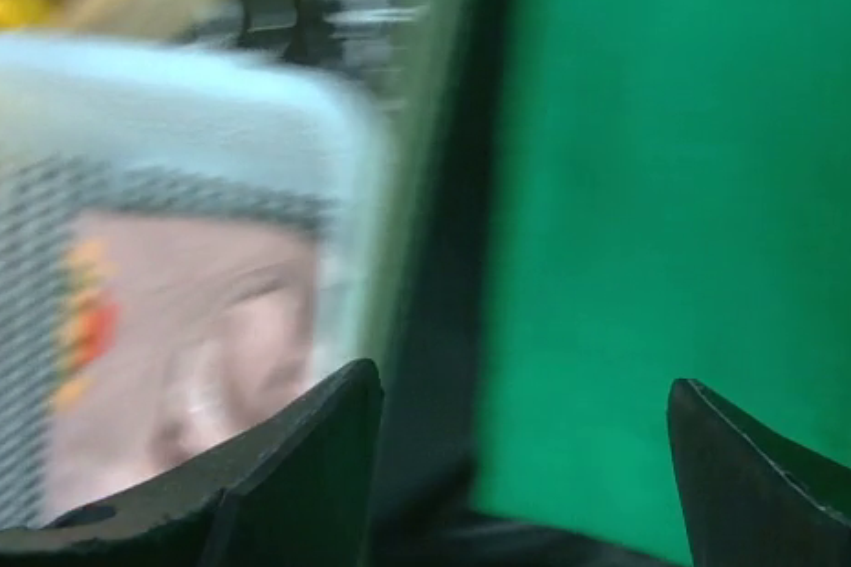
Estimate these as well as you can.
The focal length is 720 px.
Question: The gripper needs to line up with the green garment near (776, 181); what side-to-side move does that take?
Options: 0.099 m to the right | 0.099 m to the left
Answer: 0.099 m to the right

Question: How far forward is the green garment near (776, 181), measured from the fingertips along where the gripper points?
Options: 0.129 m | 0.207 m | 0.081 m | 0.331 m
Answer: 0.129 m

